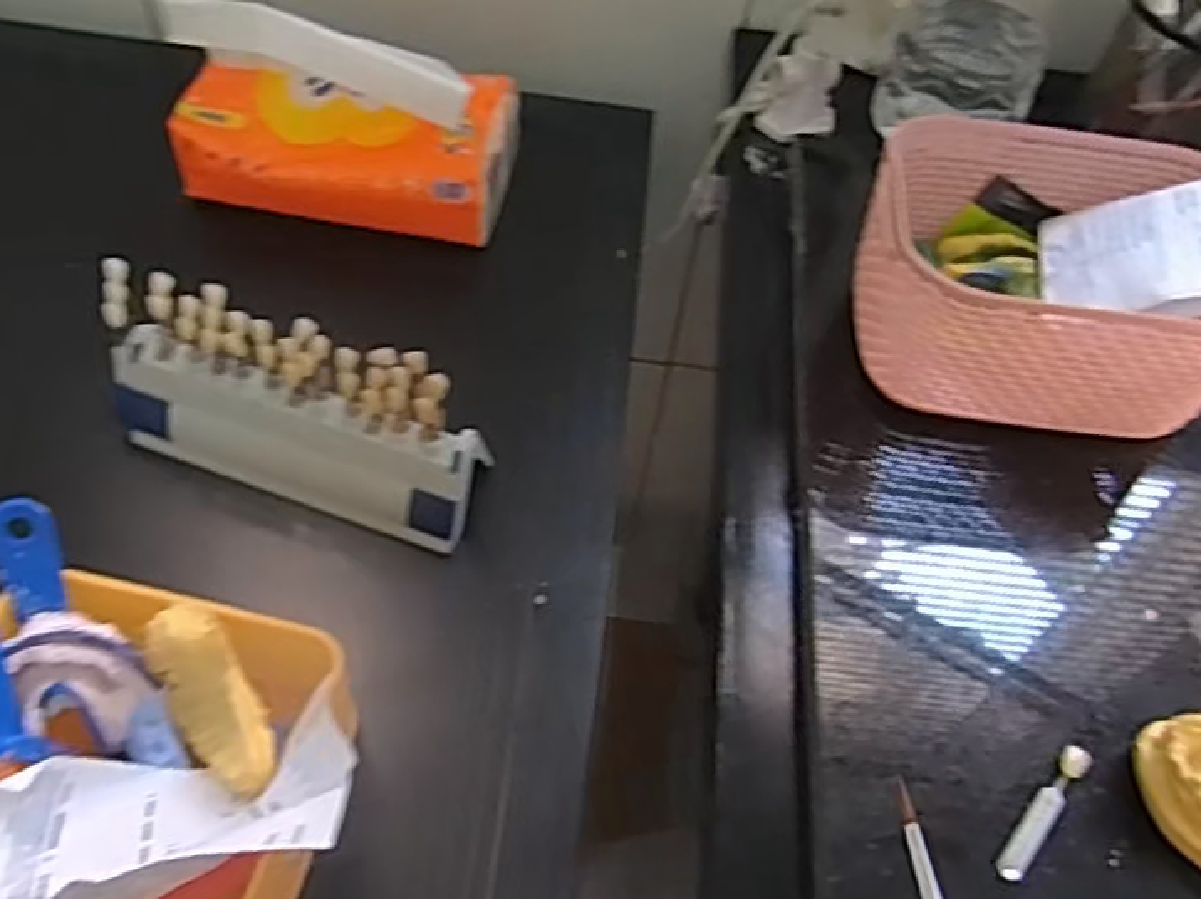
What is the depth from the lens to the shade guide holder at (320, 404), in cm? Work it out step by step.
Opposite edges: (102, 320), (494, 459)
Real span across the view ≈ 18.9 cm
Span in pixels = √((494 − 102)² + (459 − 320)²) = 416 px
Focal length ≈ 1040 px
Depth = focal length × real span / span in pixels = 1040 × 18.9 / 416 = 47.2 cm
